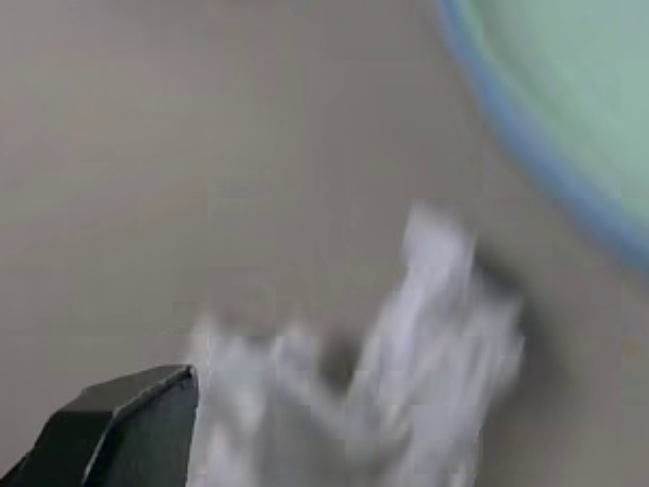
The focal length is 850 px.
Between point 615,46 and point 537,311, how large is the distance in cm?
5.6

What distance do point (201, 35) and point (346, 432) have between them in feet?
0.293

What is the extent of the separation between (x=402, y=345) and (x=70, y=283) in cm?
6.1

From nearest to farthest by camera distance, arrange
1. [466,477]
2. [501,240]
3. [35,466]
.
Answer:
[35,466] → [466,477] → [501,240]

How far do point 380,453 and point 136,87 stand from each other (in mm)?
89

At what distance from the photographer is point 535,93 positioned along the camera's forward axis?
0.164 metres

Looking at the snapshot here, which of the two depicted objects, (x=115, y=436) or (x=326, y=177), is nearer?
(x=115, y=436)

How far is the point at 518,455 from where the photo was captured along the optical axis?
0.458ft

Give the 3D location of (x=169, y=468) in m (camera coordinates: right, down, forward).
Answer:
(-0.017, 0.024, 0.091)

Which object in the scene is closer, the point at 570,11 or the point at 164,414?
the point at 164,414

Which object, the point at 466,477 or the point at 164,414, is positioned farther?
the point at 466,477

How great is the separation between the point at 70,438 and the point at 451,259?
0.092m

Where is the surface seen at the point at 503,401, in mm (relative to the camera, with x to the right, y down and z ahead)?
(31, 27, 145)

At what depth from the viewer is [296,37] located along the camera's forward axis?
17.8 centimetres

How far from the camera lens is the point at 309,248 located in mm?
159

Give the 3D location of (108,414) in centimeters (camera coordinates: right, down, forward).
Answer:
(-2.0, 1.6, 7.7)

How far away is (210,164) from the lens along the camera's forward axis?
0.167 m

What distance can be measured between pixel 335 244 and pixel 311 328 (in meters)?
0.018

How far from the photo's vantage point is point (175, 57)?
0.177 m

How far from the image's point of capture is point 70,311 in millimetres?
153

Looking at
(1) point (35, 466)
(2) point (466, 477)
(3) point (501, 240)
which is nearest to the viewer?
(1) point (35, 466)

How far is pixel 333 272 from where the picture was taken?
0.513 feet

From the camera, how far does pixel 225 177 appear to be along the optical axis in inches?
6.53
